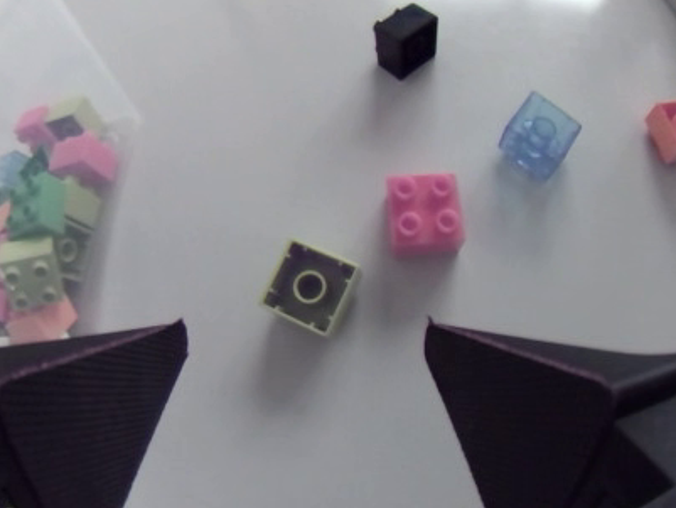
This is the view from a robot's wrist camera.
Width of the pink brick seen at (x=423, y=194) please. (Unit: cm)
3.1 cm.
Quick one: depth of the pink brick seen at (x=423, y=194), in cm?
15.7 cm.
